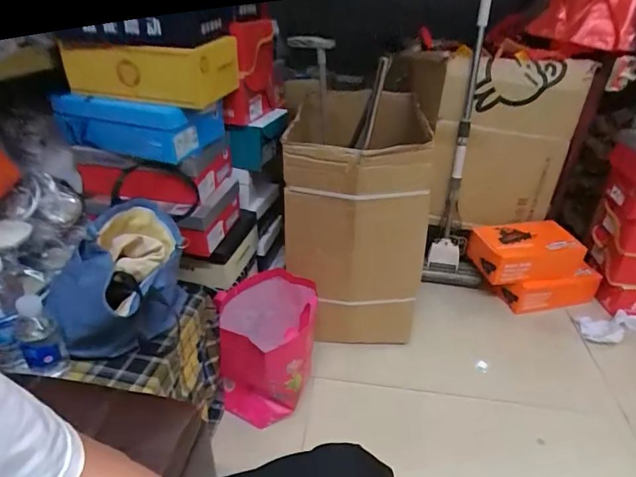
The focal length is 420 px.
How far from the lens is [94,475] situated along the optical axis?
12.11 inches

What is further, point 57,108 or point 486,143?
point 486,143

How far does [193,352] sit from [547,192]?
1.193 metres

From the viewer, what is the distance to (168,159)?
0.943m

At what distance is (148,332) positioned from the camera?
2.474ft

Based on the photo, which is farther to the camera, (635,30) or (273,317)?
(635,30)

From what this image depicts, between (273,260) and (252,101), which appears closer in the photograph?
(252,101)

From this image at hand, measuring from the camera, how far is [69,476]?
294 millimetres

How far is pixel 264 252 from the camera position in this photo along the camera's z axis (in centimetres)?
131.8

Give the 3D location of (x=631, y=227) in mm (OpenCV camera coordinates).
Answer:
(915, -32, 1222)

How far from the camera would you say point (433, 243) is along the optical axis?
4.739 ft

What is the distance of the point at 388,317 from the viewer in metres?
1.208

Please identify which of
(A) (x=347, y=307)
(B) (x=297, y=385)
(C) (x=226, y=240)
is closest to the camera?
(B) (x=297, y=385)

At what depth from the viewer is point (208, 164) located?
1.048 metres

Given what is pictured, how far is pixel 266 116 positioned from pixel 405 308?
2.133ft

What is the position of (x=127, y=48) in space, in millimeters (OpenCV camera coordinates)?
(-368, -367, 810)

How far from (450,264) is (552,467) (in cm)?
67.0

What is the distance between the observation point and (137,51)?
0.804m

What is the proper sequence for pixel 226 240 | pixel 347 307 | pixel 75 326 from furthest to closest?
1. pixel 347 307
2. pixel 226 240
3. pixel 75 326

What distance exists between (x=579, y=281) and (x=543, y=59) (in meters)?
0.693

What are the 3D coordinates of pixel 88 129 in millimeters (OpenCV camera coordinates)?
(-532, -252, 971)

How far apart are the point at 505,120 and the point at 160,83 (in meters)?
0.982

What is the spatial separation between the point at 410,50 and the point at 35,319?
1298 millimetres
